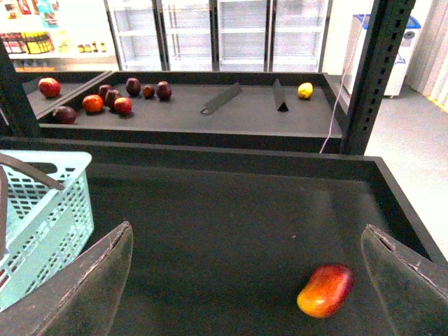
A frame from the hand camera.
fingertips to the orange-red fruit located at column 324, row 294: 0.416m
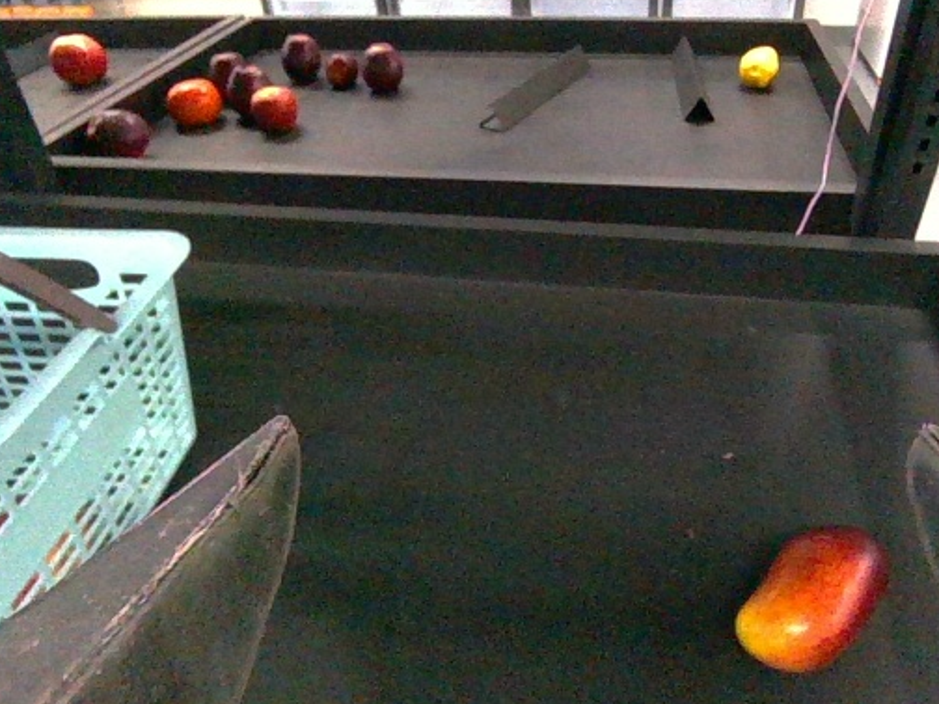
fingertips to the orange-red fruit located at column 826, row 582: 0.425m
